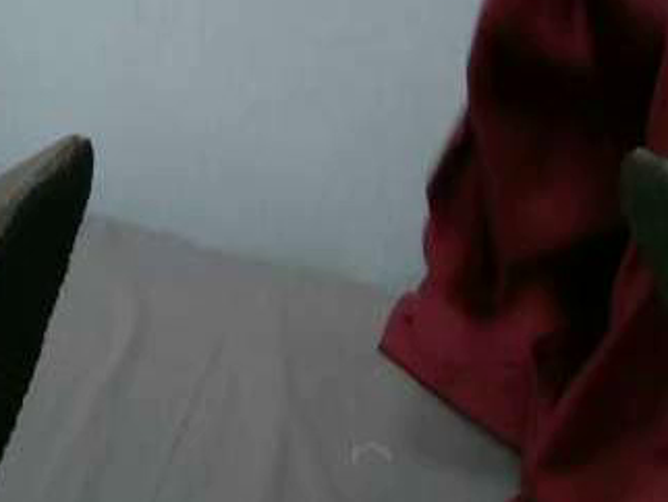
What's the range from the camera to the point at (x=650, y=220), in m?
Around 0.119 m.
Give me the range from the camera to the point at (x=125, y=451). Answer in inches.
Maybe 17.7 in.
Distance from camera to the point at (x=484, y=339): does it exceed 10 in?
Yes.
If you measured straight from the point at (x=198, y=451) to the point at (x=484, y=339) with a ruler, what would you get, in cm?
Estimated: 21.7 cm.
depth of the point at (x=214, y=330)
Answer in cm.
Around 56.7 cm.
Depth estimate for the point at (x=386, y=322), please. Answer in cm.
Depth: 59.8 cm.
